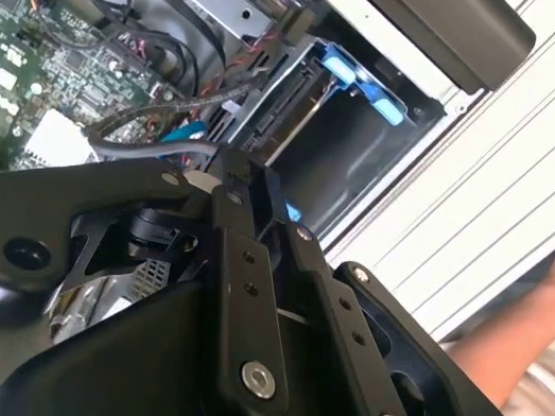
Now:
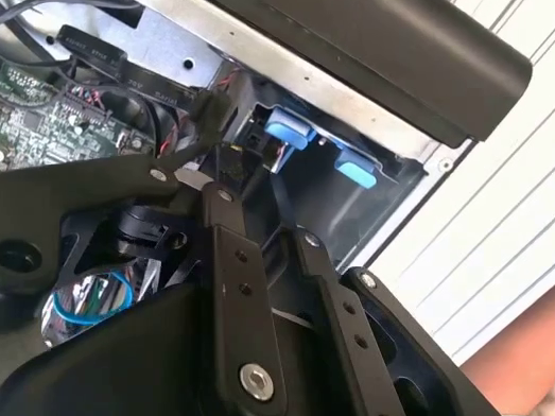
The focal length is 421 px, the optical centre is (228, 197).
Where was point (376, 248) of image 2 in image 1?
[394, 179]
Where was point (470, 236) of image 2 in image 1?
[447, 229]
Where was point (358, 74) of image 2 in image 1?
[406, 19]
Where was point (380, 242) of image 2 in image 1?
[398, 173]
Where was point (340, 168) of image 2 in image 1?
[375, 104]
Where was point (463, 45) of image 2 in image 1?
[488, 9]
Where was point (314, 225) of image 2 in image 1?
[332, 173]
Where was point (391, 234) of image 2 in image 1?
[408, 167]
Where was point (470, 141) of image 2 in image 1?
[483, 90]
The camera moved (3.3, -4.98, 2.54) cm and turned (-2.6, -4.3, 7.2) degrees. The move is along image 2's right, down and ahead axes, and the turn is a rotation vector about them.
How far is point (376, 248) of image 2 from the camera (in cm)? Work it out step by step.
Match in image 1: (394, 179)
Lens distortion: small
Without the rotation = (394, 179) rotated by (2.6, 4.3, -7.2) degrees = (427, 135)
Disparity in y = 135 − 248 = -113 px
Pixels from centre = 135 − 197 = -62 px
Depth = (focal length × move down − pixels from centre × move ahead) ÷ disparity = (421 × (-4.98) − (-62) × 2.54) ÷ (-113) = (-2096.58 − (-157.48)) ÷ (-113) = -1939.1 ÷ (-113) = 17.2 cm
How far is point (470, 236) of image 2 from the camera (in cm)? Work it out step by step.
Match in image 1: (447, 229)
Lens distortion: small
Without the rotation = (447, 229) rotated by (2.6, 4.3, -7.2) degrees = (490, 180)
Disparity in y = 180 − 236 = -56 px
Pixels from centre = 180 − 197 = -17 px
Depth = (focal length × move down − pixels from centre × move ahead) ÷ disparity = (421 × (-4.98) − (-17) × 2.54) ÷ (-56) = (-2096.58 − (-43.18)) ÷ (-56) = -2053.4 ÷ (-56) = 36.7 cm
